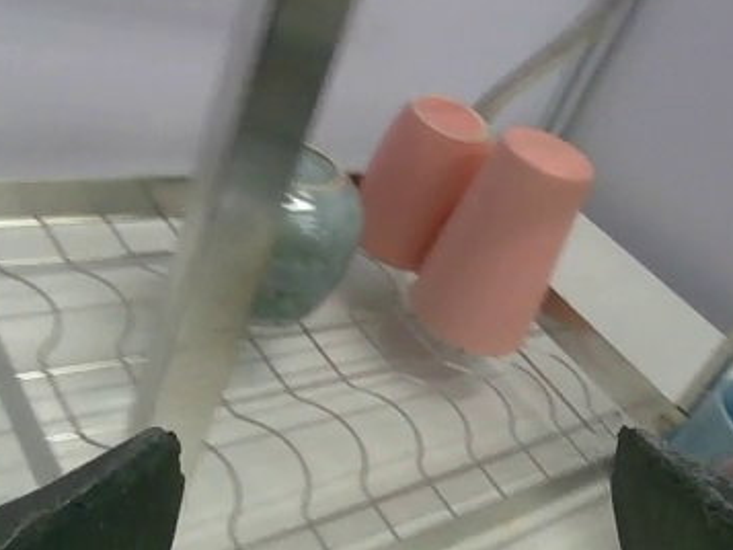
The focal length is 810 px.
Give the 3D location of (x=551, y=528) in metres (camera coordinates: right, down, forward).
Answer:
(0.115, 0.158, 0.485)

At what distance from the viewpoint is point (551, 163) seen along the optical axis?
0.47m

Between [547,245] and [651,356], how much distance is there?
0.27m

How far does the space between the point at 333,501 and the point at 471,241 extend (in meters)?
0.17

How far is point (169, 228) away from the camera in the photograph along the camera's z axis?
23.48 inches

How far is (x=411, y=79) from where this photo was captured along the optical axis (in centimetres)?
78.6

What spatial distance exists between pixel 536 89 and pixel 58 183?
0.59 metres

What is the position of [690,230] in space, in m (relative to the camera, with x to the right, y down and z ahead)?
(0.343, -0.047, 0.843)

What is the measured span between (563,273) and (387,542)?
0.41 metres

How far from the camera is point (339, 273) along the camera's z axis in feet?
1.53

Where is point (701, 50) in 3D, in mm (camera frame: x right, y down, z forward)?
(340, -228, 822)

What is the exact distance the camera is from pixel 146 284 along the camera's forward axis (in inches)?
21.24

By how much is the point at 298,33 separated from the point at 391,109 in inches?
25.55

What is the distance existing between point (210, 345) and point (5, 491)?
0.24 m

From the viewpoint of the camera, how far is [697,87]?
0.83 m

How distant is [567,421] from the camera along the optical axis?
579 millimetres

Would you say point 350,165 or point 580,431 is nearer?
point 580,431

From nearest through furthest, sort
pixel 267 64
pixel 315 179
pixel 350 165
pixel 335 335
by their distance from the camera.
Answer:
pixel 267 64
pixel 315 179
pixel 335 335
pixel 350 165

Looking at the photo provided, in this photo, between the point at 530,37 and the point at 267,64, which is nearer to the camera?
the point at 267,64

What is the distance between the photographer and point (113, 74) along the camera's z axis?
0.60m

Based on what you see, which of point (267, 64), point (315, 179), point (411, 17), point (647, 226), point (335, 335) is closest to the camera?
point (267, 64)

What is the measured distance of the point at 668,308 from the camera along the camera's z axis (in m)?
0.79

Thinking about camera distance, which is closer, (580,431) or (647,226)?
(580,431)
